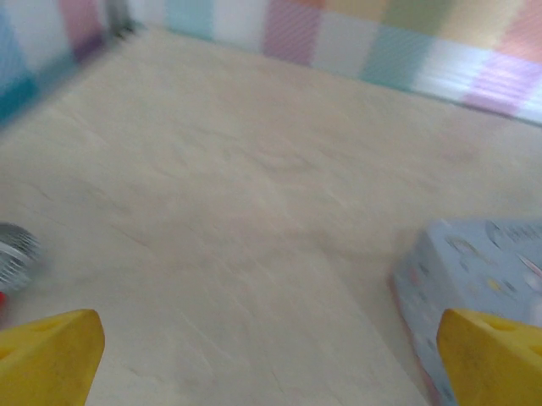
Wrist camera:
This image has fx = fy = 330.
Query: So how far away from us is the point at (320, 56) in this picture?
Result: 557 mm.
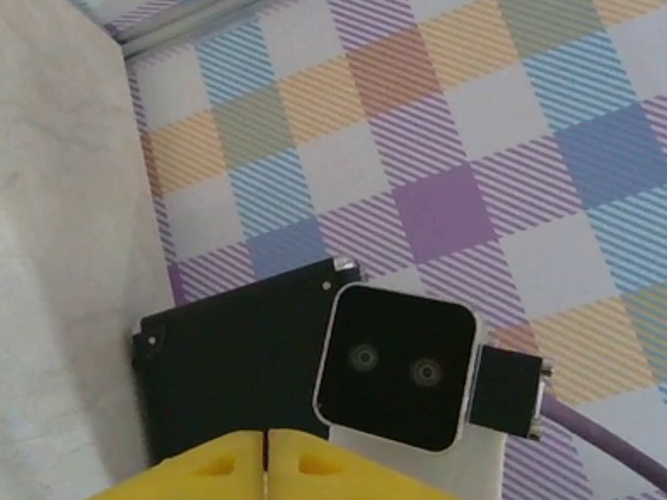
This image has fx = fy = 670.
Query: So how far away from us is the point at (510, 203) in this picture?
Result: 730 mm.
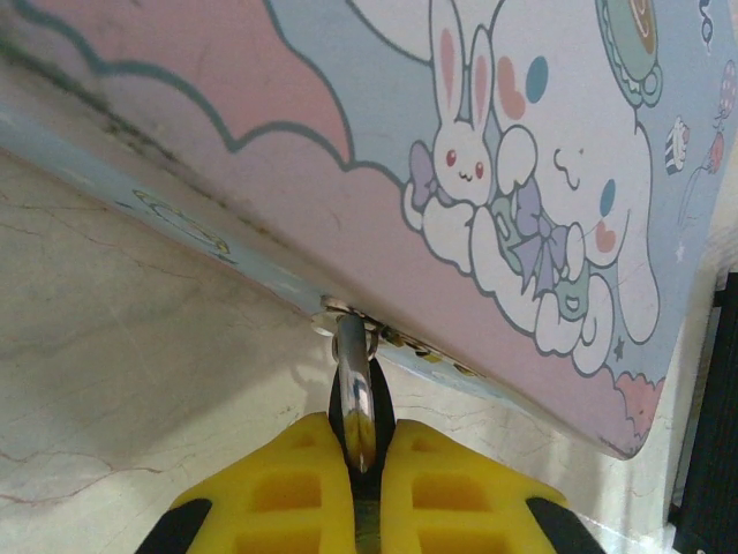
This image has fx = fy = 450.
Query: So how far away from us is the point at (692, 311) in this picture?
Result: 413 mm.
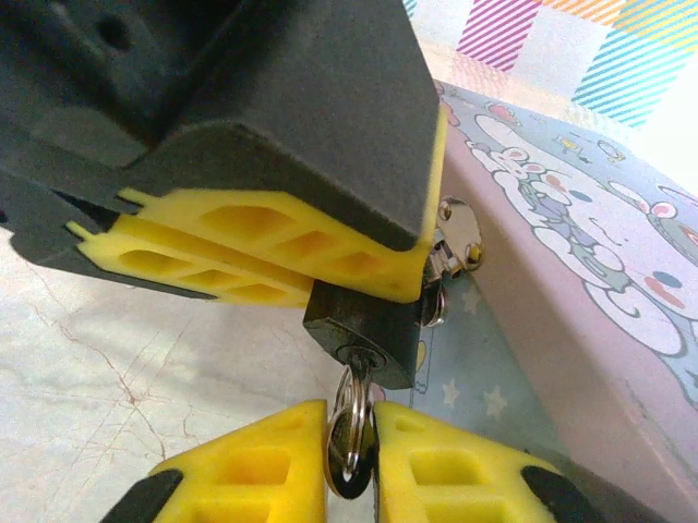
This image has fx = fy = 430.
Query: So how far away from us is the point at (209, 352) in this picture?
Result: 160 mm.
